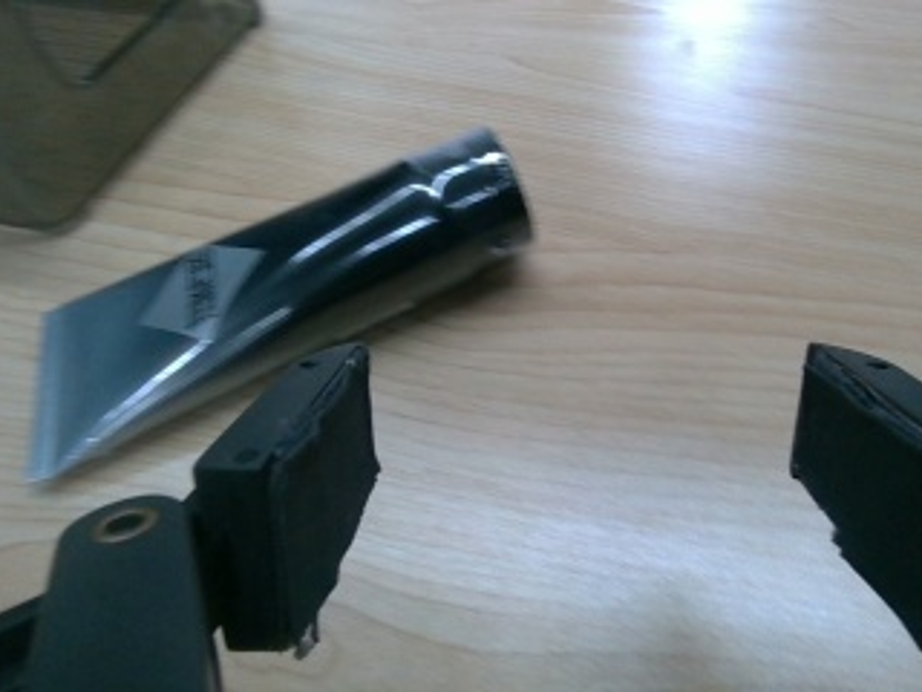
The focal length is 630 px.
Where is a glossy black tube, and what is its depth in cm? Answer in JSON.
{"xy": [329, 266], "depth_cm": 16.3}
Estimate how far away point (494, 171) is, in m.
0.17
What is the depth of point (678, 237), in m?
0.20
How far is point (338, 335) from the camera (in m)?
0.17
